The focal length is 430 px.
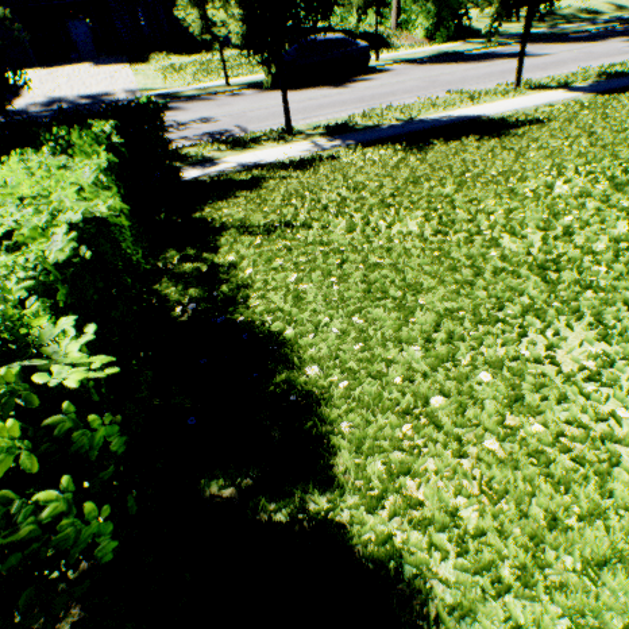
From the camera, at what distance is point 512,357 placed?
3.07 m

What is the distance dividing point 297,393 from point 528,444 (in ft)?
4.90

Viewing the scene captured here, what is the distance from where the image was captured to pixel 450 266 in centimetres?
432

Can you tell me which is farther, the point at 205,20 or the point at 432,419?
the point at 205,20

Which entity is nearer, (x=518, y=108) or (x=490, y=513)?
(x=490, y=513)

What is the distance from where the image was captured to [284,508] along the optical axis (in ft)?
7.59

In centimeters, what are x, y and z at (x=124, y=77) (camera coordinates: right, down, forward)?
(-1074, -1344, 2585)

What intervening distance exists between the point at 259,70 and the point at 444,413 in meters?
27.2

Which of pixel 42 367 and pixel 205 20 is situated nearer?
pixel 42 367

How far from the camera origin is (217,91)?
20.8 meters

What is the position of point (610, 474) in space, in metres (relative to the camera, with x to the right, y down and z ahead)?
(1.50, 0.81, 2.09)

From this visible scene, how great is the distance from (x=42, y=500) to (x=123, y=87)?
92.3ft

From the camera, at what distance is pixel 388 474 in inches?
92.1

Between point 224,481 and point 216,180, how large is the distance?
8709 millimetres

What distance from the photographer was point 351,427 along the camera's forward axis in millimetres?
2687

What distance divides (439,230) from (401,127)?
26.9ft

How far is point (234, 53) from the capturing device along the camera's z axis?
96.4ft

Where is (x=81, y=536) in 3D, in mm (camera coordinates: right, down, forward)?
(-521, 501, 960)

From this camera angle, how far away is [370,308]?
3.88 m

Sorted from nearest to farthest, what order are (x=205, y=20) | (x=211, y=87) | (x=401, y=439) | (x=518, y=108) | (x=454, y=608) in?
1. (x=454, y=608)
2. (x=401, y=439)
3. (x=518, y=108)
4. (x=205, y=20)
5. (x=211, y=87)

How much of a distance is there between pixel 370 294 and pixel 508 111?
11.2 meters

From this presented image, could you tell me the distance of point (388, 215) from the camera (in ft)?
20.0

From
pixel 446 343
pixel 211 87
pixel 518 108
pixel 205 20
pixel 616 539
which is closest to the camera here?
pixel 616 539
